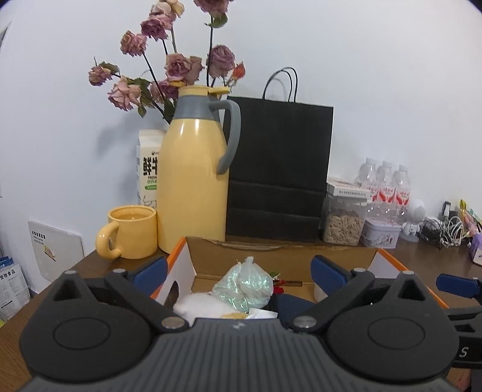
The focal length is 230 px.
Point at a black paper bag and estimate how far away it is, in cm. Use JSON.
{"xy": [277, 172], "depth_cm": 50.8}
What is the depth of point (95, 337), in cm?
4.4
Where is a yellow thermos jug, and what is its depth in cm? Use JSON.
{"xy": [193, 181], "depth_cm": 37.5}
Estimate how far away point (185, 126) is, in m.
0.368
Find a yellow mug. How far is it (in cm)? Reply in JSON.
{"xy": [129, 232], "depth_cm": 35.7}
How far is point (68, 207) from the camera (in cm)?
70.2
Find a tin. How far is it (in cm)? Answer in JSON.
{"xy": [381, 235], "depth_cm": 49.1}
